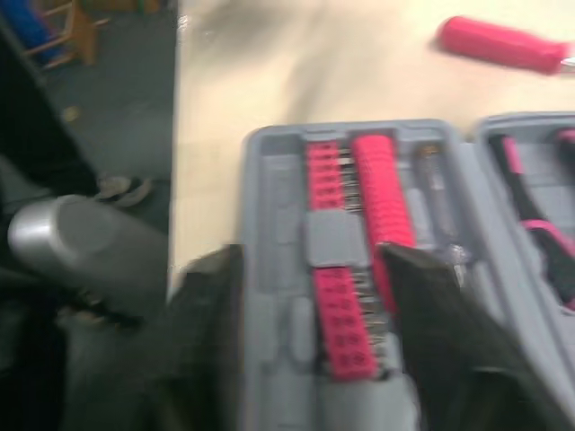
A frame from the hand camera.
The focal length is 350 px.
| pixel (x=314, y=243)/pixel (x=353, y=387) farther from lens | pixel (x=314, y=243) |
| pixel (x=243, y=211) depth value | 172 millimeters |
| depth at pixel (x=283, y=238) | 171 millimeters |
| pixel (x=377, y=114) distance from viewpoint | 222 millimeters |
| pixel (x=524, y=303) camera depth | 143 millimeters |
